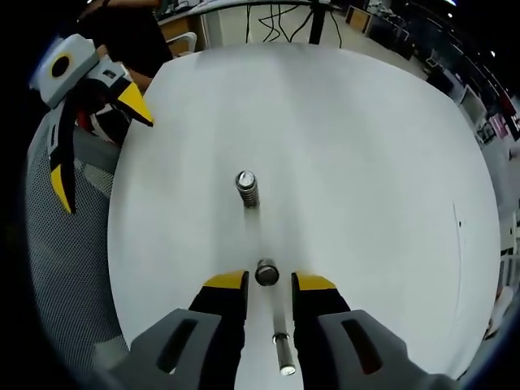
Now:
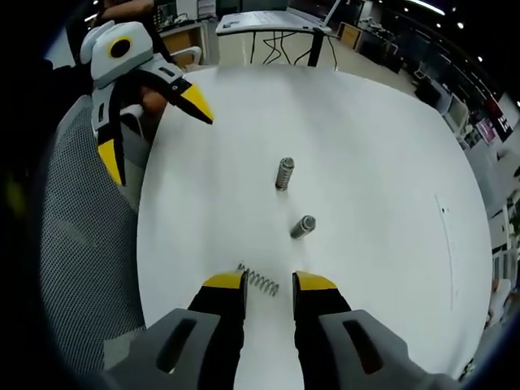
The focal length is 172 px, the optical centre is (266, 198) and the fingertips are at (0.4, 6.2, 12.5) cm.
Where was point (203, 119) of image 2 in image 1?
[146, 123]
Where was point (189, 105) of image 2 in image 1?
[127, 108]
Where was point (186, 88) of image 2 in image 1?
[123, 89]
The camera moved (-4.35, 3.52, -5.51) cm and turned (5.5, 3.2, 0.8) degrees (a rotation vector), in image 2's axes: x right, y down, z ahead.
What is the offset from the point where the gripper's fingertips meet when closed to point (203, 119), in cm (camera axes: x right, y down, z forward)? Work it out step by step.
In image 1: (146, 123)
Lens distortion: too large to triangulate
Depth ≈ 17.5 cm
Right of the camera ≈ -7.3 cm
Down from the camera ≈ -9.2 cm
Offset = (right, down, depth) − fingertips = (-7.3, -9.2, 17.5) − (0.4, 6.2, 12.5) = (-7.7, -15.4, 5.0) cm
Is that point where the fingertips would close? no
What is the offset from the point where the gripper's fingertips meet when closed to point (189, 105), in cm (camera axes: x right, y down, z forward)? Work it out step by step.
In image 1: (127, 108)
Lens distortion: too large to triangulate
Depth ≈ 15.8 cm
Right of the camera ≈ -8.6 cm
Down from the camera ≈ -10.4 cm
Offset = (right, down, depth) − fingertips = (-8.6, -10.4, 15.8) − (0.4, 6.2, 12.5) = (-9.0, -16.6, 3.3) cm
Is that point where the fingertips would close? no
